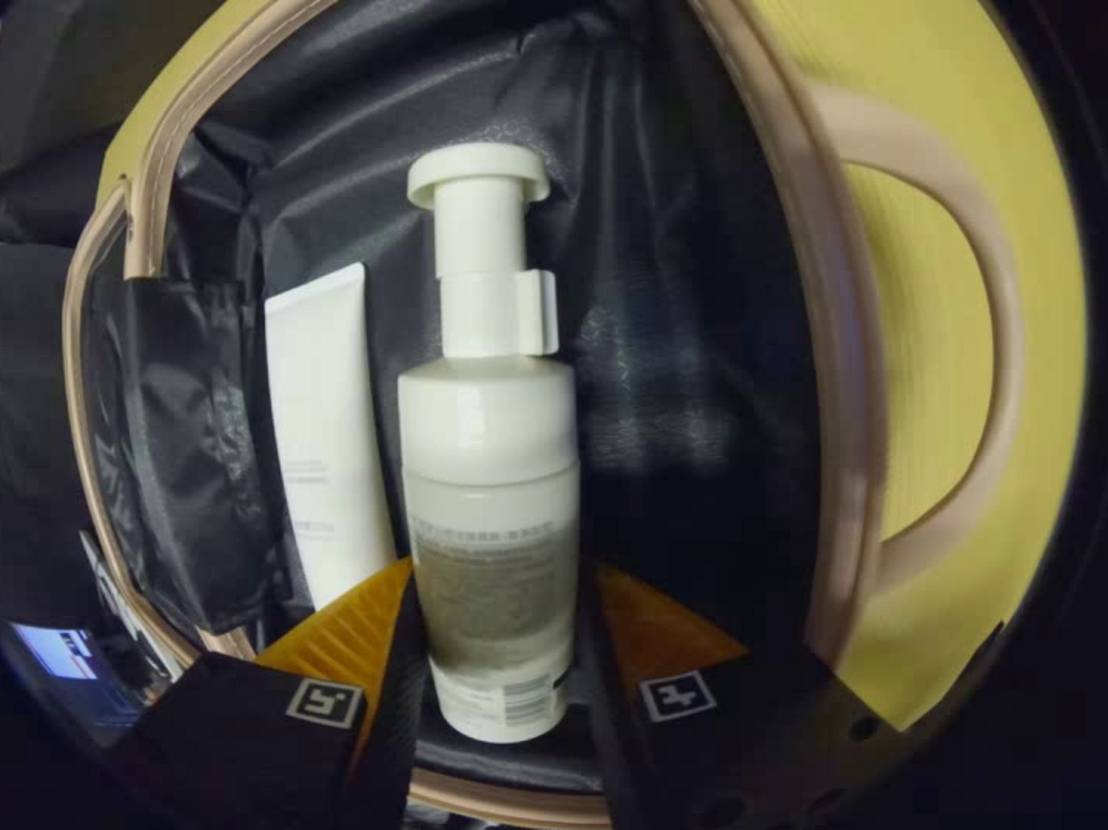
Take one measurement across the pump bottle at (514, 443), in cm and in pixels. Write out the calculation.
Physical span ≈ 3.9 cm
Opposite edges: (400, 447), (577, 441)
Apparent span = √((577 − 400)² + (447 − 441)²) = 177 px
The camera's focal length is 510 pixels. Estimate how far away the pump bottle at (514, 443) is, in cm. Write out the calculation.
Distance = focal length × physical span ÷ apparent span = 510 × 3.9 ÷ 177 = 11.2 cm
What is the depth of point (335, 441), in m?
0.195
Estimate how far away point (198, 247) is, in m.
0.227
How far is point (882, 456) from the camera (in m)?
0.082
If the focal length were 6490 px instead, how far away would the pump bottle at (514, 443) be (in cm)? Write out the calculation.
Distance = focal length × physical span ÷ apparent span = 6490 × 3.9 ÷ 177 = 143.0 cm
